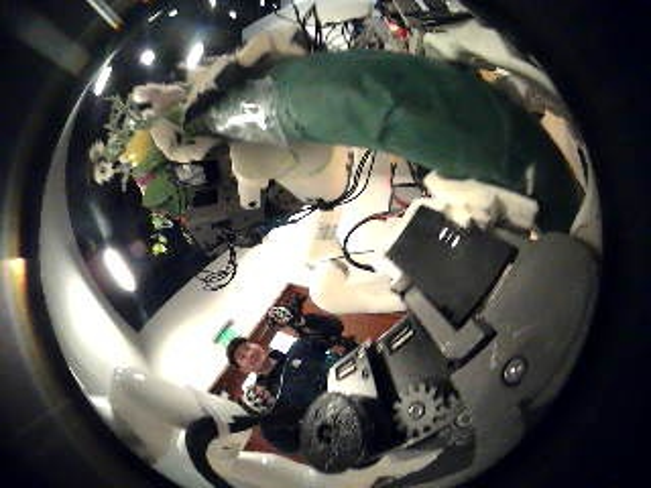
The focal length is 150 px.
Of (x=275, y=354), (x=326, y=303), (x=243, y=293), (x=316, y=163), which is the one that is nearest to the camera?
(x=316, y=163)

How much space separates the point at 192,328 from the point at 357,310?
2216mm

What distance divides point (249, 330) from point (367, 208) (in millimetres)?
2174

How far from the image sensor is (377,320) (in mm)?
1443

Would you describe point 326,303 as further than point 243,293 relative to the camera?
No

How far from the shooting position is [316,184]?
11.8 cm

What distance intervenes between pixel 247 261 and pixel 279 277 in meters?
0.690

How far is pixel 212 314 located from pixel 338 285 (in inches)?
80.32

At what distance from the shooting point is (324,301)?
0.410 metres

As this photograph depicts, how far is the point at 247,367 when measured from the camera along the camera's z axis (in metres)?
0.606

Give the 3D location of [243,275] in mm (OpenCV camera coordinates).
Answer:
(-1145, 519, 2090)

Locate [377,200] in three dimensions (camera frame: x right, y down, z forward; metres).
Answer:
(0.810, -0.576, 2.125)

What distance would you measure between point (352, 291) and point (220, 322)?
1929 millimetres

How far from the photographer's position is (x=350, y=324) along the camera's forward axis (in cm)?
144.7

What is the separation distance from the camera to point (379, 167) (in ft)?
7.268

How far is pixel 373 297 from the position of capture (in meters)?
0.372

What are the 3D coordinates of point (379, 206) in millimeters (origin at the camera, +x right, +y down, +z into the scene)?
(824, -479, 2090)

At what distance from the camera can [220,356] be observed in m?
1.221

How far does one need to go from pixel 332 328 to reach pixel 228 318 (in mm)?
1509

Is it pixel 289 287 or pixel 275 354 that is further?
pixel 289 287

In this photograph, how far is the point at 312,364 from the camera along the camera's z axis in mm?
766

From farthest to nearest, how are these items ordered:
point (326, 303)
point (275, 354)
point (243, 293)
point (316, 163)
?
1. point (243, 293)
2. point (275, 354)
3. point (326, 303)
4. point (316, 163)

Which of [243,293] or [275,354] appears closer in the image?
[275,354]
